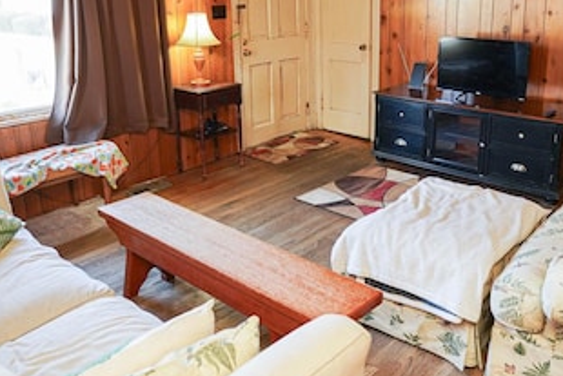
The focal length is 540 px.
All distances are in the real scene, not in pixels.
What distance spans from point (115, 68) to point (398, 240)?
101 inches

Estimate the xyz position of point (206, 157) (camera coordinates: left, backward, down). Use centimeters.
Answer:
(65, -478, -29)

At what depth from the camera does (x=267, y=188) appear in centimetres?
416

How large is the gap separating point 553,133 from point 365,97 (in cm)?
203

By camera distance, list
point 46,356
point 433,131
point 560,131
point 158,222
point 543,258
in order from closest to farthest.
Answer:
point 46,356 → point 543,258 → point 158,222 → point 560,131 → point 433,131

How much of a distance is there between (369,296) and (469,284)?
1.54ft

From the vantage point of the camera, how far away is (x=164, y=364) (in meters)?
1.12

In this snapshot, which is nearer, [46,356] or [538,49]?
[46,356]

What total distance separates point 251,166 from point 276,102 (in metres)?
0.90

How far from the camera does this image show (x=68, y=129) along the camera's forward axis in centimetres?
373

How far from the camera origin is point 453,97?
414 cm

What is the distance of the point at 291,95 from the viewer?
537 cm

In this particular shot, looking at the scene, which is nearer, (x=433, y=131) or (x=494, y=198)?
(x=494, y=198)

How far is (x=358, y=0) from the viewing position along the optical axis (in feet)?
16.0

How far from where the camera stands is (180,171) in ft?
15.1

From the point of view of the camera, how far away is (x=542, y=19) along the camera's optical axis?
12.6 feet

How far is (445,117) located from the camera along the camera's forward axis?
13.3 ft

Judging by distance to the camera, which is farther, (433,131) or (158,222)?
(433,131)

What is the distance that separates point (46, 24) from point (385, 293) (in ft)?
9.49

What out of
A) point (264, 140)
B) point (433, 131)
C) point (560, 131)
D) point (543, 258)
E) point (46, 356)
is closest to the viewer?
point (46, 356)

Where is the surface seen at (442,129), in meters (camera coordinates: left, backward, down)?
(-1.27, -4.12, -0.46)

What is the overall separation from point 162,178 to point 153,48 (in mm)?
1055

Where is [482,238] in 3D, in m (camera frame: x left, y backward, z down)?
(-0.84, -2.24, 0.21)
